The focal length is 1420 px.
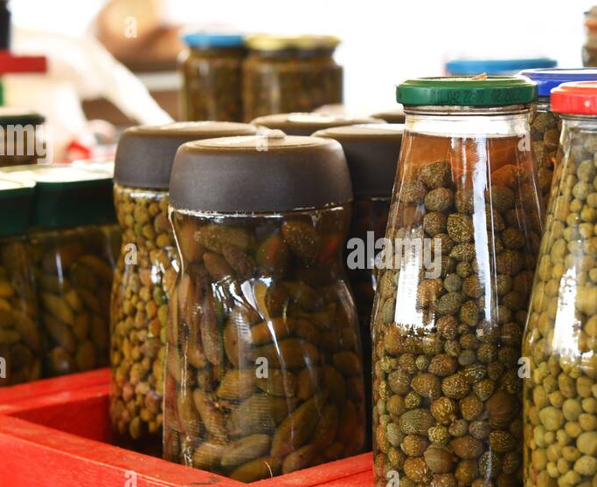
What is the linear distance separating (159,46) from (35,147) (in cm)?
223

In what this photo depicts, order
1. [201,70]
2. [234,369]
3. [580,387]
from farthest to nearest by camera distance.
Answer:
[201,70], [234,369], [580,387]

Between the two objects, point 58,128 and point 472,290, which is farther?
point 58,128

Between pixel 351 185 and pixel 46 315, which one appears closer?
pixel 351 185

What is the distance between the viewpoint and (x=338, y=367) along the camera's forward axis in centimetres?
102

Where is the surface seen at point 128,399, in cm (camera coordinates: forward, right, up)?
(117, -14, -13)

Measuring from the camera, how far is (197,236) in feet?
3.26

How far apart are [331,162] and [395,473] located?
0.24 meters

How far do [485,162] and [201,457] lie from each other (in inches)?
12.3

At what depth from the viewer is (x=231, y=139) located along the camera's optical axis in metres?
1.04

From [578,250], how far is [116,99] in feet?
8.44

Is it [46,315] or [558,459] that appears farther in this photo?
[46,315]

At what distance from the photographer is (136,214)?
45.4 inches

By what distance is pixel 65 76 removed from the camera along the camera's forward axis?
317cm

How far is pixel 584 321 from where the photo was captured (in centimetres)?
76

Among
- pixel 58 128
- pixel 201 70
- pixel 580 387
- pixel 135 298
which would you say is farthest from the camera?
pixel 58 128

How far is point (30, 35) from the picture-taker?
3.33 meters

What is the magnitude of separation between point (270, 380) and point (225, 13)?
3.64 meters

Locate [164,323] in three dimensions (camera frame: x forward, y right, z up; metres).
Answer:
(1.14, -0.11, -0.06)

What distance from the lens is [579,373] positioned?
757mm

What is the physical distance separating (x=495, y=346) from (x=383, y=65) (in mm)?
3290

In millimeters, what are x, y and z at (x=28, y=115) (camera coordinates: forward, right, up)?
(1558, -291, 138)

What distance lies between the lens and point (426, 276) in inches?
33.4
